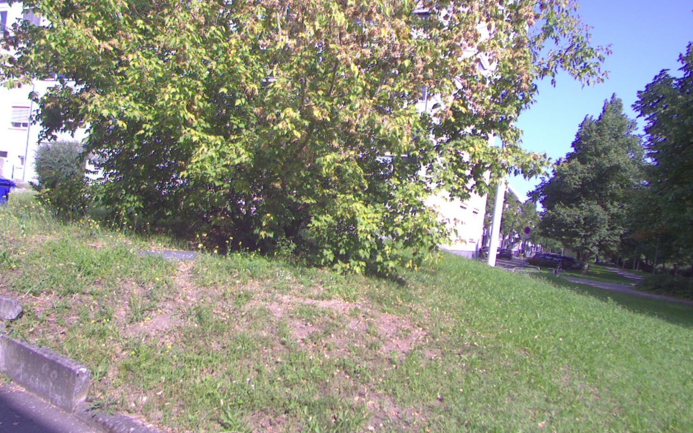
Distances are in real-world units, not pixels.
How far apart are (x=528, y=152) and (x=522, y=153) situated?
3.5 inches

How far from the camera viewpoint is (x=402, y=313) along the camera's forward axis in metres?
5.21

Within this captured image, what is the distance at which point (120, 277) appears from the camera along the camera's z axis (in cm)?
443

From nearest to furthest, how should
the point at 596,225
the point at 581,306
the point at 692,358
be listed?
the point at 692,358, the point at 581,306, the point at 596,225

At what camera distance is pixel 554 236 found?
113 ft

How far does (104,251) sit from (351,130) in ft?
11.7

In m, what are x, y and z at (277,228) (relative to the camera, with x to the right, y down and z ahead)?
(-0.97, 0.16, 6.34)

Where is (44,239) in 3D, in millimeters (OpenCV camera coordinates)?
(-3850, 285, 5582)

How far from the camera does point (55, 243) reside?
5016 millimetres

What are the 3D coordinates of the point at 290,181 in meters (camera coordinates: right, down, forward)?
(-0.73, -0.43, 5.80)

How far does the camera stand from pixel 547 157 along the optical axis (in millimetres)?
6507

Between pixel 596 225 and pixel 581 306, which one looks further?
pixel 596 225

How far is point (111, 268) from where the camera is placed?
4.55 meters

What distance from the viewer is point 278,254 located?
22.5 feet

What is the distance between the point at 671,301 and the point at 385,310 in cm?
1808

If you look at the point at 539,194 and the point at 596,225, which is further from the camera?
the point at 539,194

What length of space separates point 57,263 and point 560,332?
19.2ft

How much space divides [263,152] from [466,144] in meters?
3.43

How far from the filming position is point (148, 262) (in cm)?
478

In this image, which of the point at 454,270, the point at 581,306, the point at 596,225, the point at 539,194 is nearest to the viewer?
the point at 581,306

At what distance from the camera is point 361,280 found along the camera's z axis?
625 cm

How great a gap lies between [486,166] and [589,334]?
2863mm
